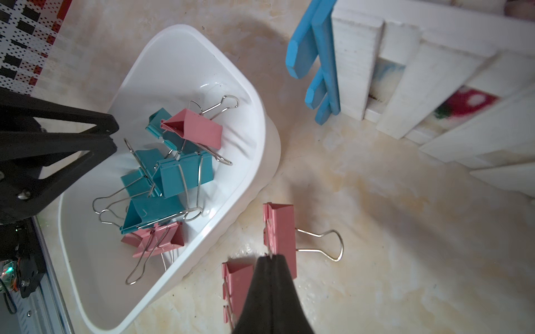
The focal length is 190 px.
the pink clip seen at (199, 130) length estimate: 5.1 cm
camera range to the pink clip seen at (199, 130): 17.7 cm
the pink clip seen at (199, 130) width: 2.6 cm
